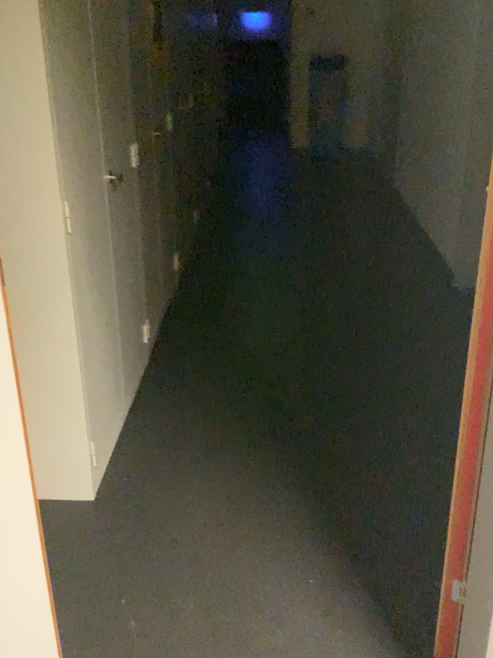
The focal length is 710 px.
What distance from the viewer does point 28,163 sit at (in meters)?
1.90

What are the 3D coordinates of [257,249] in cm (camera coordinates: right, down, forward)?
(8, -54, 483)

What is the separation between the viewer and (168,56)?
3821 mm

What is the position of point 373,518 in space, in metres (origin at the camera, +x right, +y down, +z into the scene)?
(0.40, 0.60, 2.25)

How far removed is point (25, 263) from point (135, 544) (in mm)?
898

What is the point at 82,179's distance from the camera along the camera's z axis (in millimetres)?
2207

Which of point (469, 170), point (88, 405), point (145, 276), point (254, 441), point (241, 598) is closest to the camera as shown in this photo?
point (241, 598)

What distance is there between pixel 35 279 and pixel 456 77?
2952 mm

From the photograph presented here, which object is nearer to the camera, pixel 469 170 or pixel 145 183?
pixel 145 183

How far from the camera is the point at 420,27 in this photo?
4.52 m

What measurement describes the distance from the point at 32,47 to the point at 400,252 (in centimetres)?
327

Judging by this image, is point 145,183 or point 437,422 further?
point 145,183

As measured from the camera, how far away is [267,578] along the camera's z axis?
2.02 m

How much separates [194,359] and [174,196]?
3.84 ft

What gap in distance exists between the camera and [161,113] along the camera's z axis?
142 inches

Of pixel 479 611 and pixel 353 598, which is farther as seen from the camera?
pixel 353 598

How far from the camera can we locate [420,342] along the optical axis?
3.42 metres

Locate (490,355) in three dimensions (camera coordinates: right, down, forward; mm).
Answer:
(457, 50, 1330)

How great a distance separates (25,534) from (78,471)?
84 centimetres

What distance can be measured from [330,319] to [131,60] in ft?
5.26

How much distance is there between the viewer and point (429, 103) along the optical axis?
14.4 feet

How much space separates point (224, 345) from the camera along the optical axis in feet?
11.3

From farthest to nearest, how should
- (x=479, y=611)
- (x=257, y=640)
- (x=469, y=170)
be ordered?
(x=469, y=170)
(x=257, y=640)
(x=479, y=611)
